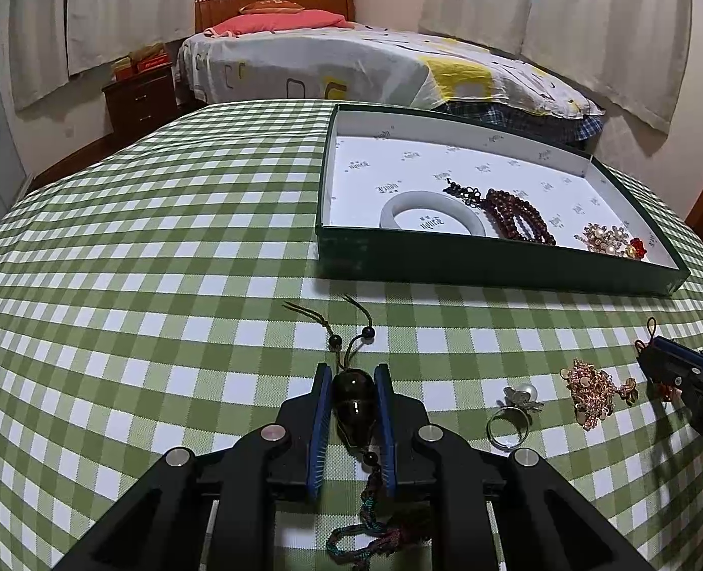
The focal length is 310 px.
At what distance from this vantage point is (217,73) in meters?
1.077

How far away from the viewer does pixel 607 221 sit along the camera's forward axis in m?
0.245

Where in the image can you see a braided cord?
[353,401]

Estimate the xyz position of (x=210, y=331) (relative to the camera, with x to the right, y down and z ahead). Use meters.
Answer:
(-0.069, 0.022, 0.140)

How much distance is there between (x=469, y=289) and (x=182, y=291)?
0.161 metres

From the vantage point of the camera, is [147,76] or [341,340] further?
[147,76]

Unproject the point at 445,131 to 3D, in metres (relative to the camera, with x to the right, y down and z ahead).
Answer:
(0.099, -0.164, 0.293)

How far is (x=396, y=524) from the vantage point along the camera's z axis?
87 millimetres

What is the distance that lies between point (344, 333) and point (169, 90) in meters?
2.089

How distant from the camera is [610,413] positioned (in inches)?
4.54

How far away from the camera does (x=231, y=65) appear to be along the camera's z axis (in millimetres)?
944

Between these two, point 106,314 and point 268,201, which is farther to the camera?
point 268,201

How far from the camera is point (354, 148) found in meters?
0.276

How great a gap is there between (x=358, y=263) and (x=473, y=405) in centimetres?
8.8

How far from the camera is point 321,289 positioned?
16.1 cm

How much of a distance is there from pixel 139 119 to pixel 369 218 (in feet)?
6.709

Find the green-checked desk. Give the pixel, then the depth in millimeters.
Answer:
[150,273], 162 millimeters

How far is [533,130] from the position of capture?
30.25 inches

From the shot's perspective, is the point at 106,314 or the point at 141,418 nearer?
the point at 141,418
